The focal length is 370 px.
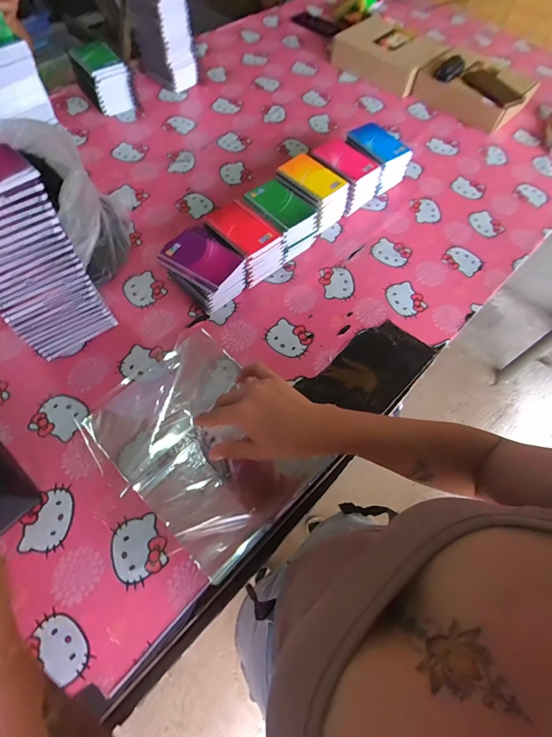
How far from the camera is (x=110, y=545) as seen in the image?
1.700ft

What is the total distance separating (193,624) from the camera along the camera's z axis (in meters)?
0.485

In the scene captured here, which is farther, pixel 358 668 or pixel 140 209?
pixel 140 209

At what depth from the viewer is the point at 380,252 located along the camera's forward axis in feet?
2.650

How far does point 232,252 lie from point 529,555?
599mm

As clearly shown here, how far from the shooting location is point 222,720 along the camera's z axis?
1.142 metres

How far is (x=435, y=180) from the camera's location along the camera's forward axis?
0.920 metres

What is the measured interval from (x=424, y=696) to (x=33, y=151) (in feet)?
3.036

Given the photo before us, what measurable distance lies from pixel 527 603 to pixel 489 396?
1.836 meters

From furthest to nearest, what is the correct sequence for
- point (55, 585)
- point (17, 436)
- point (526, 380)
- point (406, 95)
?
point (526, 380) → point (406, 95) → point (17, 436) → point (55, 585)

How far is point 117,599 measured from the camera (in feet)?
1.601

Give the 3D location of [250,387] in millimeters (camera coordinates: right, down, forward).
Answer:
(-26, 20, 375)

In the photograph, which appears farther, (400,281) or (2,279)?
(400,281)

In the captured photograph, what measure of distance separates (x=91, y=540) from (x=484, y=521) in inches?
19.81

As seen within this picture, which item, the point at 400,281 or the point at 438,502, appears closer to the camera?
the point at 438,502

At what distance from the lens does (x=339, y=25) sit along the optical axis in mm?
1350

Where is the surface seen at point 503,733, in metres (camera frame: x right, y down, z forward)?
(0.100, 0.160, 0.162)

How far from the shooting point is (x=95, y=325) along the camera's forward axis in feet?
2.140

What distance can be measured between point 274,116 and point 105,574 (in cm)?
114.0

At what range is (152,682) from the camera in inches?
17.80

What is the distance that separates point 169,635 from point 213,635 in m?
0.951

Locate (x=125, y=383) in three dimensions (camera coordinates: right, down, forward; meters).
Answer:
(-0.257, 0.026, 0.630)

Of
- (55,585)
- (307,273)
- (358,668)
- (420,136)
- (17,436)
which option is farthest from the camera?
(420,136)
